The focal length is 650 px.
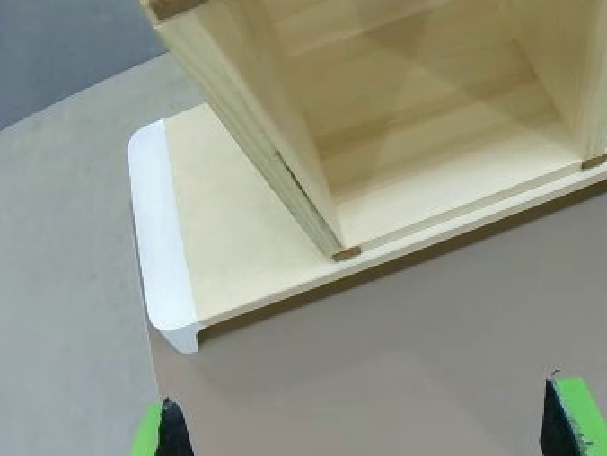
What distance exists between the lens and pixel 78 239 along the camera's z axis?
1.305m

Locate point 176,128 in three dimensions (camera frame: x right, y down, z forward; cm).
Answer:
(-11.3, -8.7, 56.5)

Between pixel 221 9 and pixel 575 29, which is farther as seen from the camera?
pixel 575 29

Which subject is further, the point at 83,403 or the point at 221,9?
the point at 83,403

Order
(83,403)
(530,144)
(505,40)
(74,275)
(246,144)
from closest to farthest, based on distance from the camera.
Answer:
(246,144)
(530,144)
(505,40)
(83,403)
(74,275)

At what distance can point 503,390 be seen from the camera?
451mm

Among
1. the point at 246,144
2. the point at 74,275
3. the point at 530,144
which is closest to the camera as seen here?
the point at 246,144

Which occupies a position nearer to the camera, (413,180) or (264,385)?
(413,180)

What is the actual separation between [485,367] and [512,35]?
26.4 cm

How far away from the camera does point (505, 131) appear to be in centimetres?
45.6

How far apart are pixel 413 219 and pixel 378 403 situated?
0.141 metres

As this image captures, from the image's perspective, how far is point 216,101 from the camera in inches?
11.88

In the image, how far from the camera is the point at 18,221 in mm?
1376

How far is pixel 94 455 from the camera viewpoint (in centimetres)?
111.6

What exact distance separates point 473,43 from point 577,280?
205mm

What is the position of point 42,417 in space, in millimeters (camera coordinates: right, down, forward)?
(-519, 366, 1174)

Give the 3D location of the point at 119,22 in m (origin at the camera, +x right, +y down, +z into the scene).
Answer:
(-0.474, -0.508, 1.545)

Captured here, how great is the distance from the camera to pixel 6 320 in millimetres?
1285

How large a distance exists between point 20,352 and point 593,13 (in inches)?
48.97

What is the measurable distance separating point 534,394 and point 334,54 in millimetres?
311

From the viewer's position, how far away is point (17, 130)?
1.497 m

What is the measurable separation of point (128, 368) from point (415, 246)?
0.841 m

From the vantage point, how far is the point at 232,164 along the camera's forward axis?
53.5 cm
